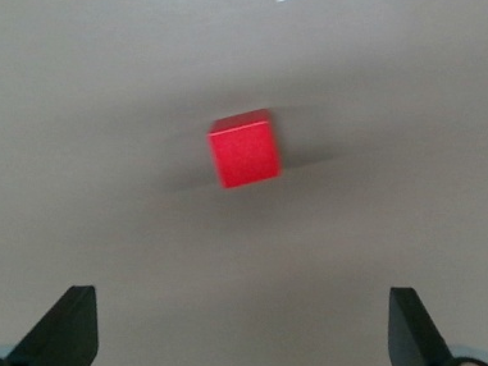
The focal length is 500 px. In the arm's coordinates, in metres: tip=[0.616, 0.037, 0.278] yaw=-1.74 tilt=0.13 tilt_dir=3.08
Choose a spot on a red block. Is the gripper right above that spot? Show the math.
Red block: at (241, 138)
Spot straight below the gripper: (258, 124)
Offset right in the picture ≈ -0.014 m
Offset up in the picture ≈ -0.012 m
Picture right, in the arm's axes = (cos(yaw), sin(yaw)) = (cos(-1.74), sin(-1.74)) = (-0.168, -0.986)
Picture up, in the arm's axes = (-sin(yaw), cos(yaw)) = (0.986, -0.168)
Move = offset right × picture right + offset up × picture up = -0.014 × (-0.168, -0.986) + (-0.012) × (0.986, -0.168) = (-0.009, 0.016) m
New position = tip + move = (0.616, 0.037) + (-0.009, 0.016) = (0.607, 0.053) m
Length of the move = √((-0.009)² + 0.016²) = 0.018 m
Lined up (within 0.02 m)? 0.018 < 0.02, so yes
